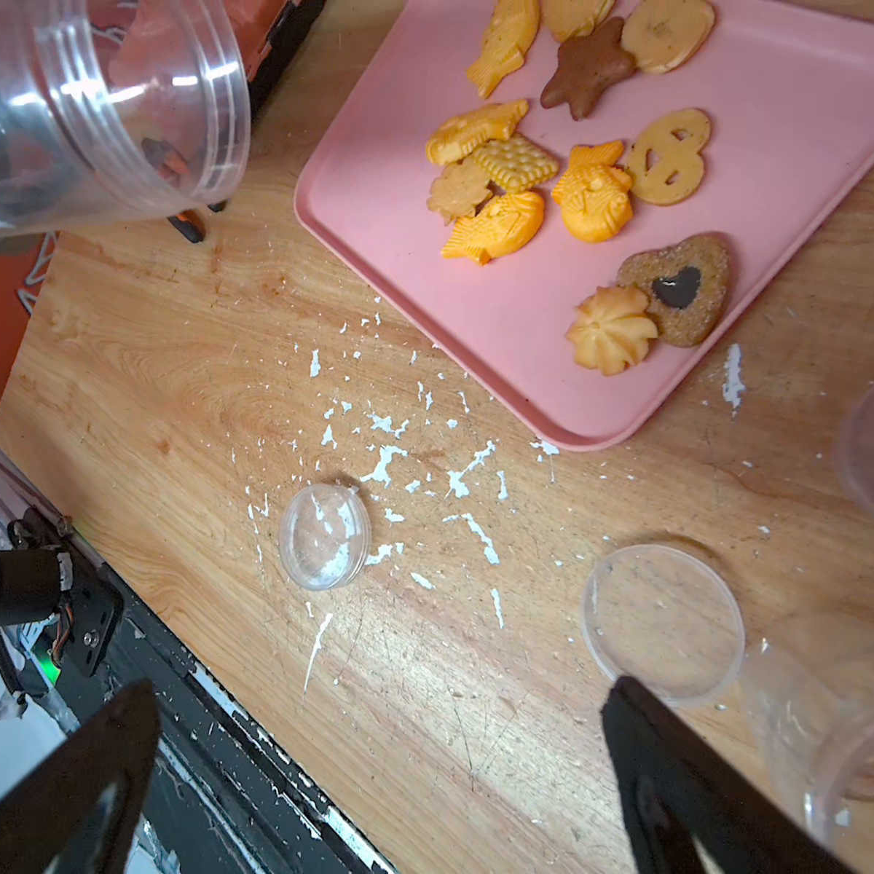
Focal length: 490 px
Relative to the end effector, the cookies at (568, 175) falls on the right.
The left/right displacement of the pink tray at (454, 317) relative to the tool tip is 4.3 centimeters right.
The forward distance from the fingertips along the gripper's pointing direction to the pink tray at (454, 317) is 24.4 centimeters.
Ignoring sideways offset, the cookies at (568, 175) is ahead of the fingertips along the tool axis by 24.5 centimeters.
